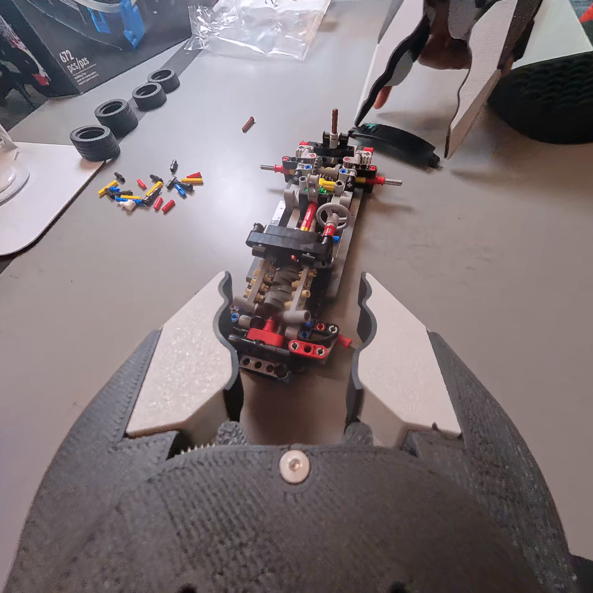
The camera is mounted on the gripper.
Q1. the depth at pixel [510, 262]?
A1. 0.194m.

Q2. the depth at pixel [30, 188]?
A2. 0.285m.

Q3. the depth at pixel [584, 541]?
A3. 0.121m.

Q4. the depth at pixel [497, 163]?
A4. 0.244m.

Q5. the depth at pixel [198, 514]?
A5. 0.044m.

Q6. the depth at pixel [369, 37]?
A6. 0.395m.

